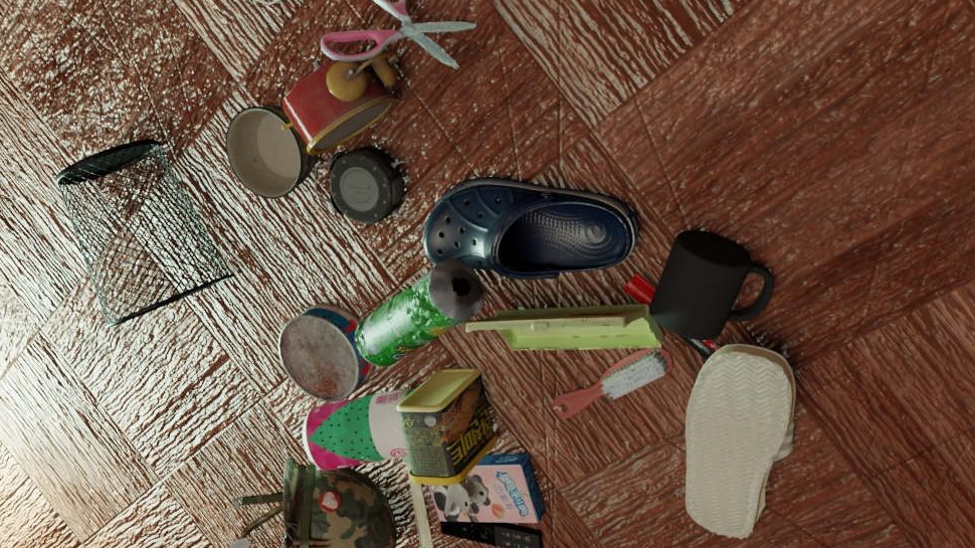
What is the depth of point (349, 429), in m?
1.184
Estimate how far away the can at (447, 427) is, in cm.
115.3
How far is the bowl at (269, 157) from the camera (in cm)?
115.5
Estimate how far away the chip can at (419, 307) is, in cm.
109.9
